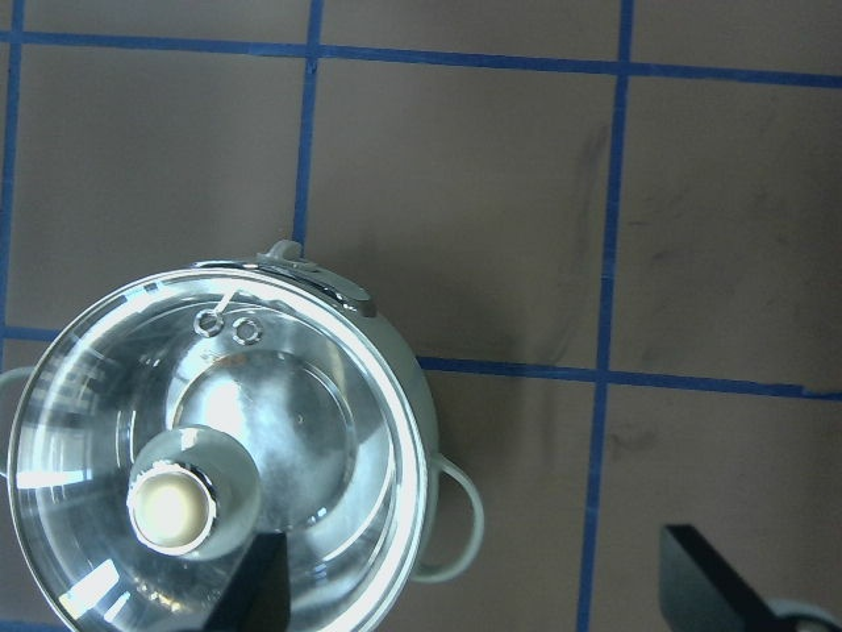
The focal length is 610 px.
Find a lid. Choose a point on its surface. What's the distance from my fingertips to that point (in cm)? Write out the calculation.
Where the fingertips would meet: at (470, 540), depth ≈ 16.0 cm
Lid: at (215, 407), depth ≈ 38.8 cm
Ahead = object depth − fingertip depth = 38.8 − 16.0 = 22.8 cm
Right of the fingertips ≈ -14.7 cm
Down from the fingertips ≈ 0.1 cm
Distance = √(ahead² + right² + down²) = √(22.8² + (-14.7)² + 0.1²) = 27.1 cm
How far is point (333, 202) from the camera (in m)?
0.479
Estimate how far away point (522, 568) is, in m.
0.477
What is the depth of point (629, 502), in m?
0.473
